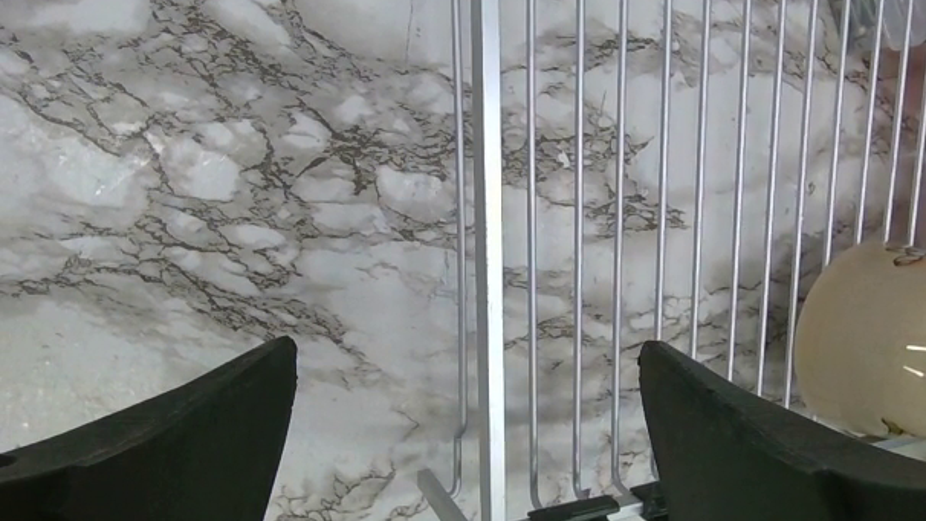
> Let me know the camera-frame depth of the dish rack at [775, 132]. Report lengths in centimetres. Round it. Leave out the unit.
37
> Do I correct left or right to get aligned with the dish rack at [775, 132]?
right
